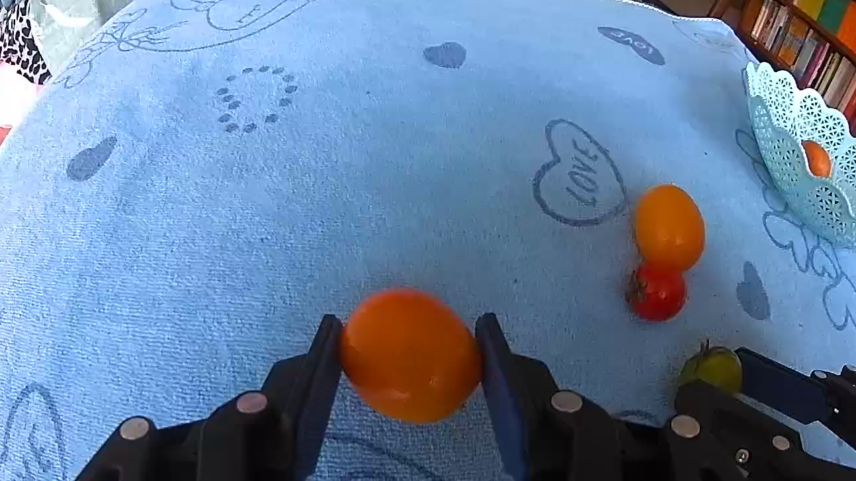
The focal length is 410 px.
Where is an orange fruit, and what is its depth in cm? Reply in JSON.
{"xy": [407, 352], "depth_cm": 10.1}
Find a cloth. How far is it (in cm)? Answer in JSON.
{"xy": [256, 152], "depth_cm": 19.3}
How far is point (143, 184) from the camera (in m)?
0.172
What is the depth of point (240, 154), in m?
0.191
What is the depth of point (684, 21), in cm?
42.9
